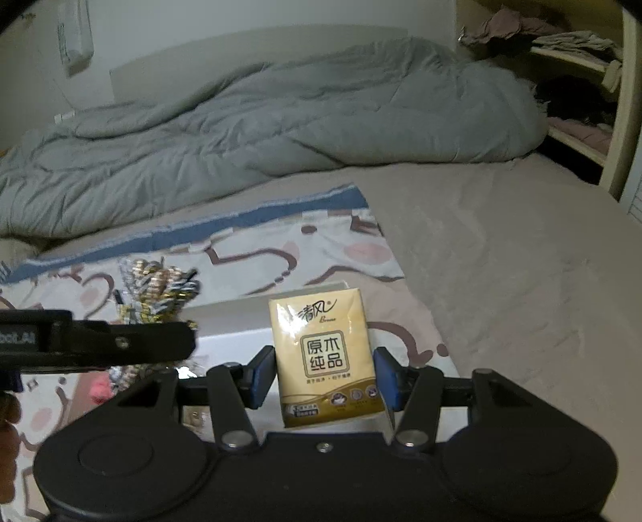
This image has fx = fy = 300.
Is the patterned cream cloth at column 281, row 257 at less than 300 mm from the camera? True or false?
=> False.
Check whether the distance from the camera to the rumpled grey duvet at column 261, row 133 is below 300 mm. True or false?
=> False.
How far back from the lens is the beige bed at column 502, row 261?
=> About 395 mm.
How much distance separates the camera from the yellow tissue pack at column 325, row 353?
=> About 131 mm.
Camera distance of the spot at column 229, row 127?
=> About 609 mm.
